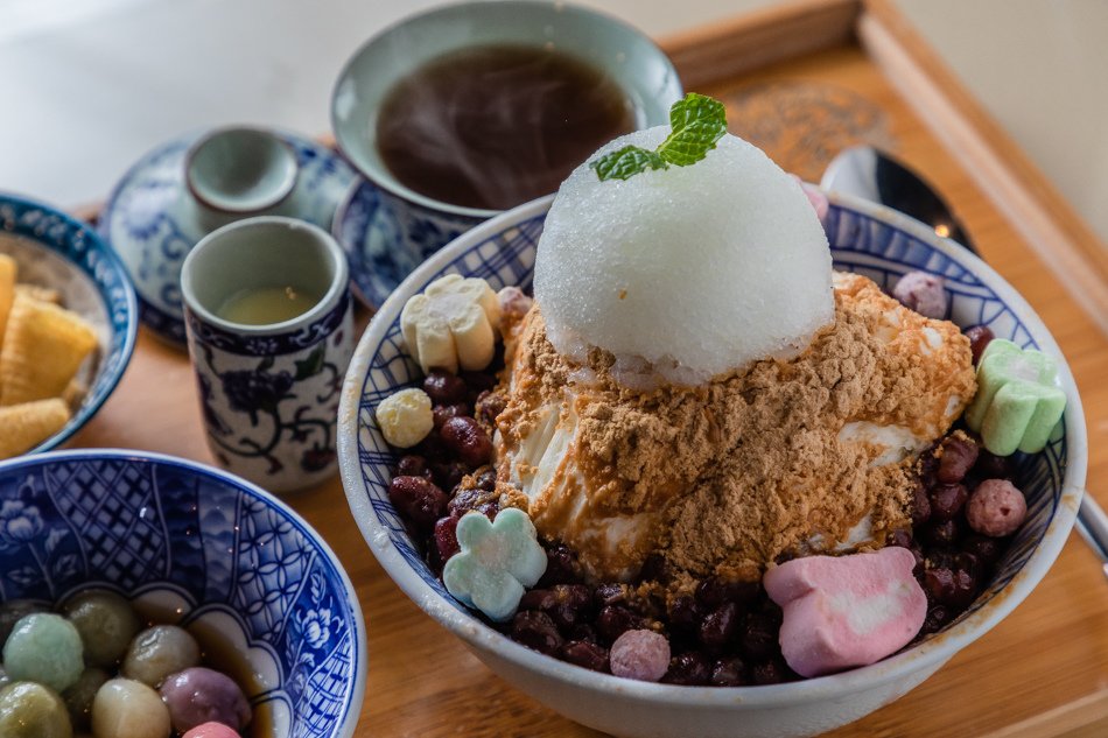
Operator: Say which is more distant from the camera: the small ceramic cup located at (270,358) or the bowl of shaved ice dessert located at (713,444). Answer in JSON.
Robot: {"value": "small ceramic cup"}
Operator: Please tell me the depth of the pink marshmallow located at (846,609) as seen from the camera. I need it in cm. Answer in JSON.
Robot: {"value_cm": 37.6}
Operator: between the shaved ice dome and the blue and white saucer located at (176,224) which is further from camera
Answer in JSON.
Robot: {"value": "blue and white saucer"}
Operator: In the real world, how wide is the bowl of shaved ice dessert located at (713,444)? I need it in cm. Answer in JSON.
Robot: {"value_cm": 15.9}
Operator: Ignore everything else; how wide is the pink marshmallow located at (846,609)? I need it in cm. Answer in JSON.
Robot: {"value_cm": 3.0}
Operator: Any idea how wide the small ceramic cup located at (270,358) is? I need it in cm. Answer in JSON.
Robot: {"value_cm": 4.1}
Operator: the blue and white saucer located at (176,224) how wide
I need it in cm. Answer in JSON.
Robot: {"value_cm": 7.0}
